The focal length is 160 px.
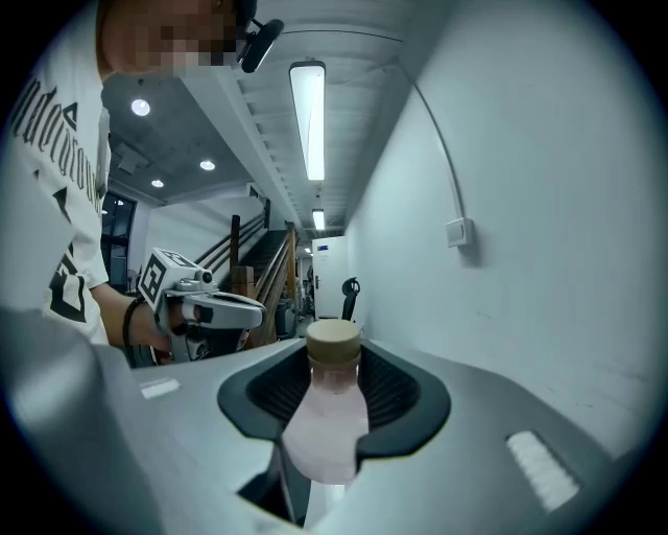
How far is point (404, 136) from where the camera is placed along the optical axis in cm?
77.2

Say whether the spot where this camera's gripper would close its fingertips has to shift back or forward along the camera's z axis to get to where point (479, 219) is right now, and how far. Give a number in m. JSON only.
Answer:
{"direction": "forward", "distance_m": 0.286}

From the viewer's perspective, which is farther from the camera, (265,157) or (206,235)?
(206,235)

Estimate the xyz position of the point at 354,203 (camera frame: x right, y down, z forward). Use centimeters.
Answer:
(31.6, -103.9, 259.4)

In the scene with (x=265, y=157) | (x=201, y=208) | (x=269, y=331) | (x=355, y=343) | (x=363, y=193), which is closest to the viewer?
(x=355, y=343)

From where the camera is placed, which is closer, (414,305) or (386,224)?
(414,305)

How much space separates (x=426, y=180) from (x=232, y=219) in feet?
13.746

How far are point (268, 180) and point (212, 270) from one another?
221.0cm

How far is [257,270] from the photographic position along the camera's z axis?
3691 millimetres

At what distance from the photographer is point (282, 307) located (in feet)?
8.919

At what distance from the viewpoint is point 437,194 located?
589 mm

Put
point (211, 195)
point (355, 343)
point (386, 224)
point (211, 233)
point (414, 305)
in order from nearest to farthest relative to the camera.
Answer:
point (355, 343)
point (414, 305)
point (386, 224)
point (211, 233)
point (211, 195)

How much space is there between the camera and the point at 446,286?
0.573 m

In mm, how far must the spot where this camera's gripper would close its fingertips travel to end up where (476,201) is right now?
605

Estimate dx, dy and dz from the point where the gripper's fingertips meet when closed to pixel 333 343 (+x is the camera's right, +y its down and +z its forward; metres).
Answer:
(0.006, -0.010, -0.026)

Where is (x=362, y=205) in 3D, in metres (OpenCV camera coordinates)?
(0.360, -0.787, 2.032)

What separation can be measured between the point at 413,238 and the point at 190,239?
3.279 metres

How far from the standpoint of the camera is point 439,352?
0.576 meters

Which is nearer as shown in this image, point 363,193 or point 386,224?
point 386,224

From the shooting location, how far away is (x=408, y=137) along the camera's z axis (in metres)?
0.727

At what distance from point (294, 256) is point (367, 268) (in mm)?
2086

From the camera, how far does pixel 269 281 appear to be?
2107 millimetres

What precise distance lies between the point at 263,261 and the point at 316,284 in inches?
61.96

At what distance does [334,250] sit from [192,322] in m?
3.698

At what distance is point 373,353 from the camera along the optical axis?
0.080 m

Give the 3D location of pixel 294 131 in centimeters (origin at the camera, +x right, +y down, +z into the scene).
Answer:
(-42.0, -135.8, 130.8)

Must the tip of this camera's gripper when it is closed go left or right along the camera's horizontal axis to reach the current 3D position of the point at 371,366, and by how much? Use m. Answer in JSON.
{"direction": "right", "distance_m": 0.027}
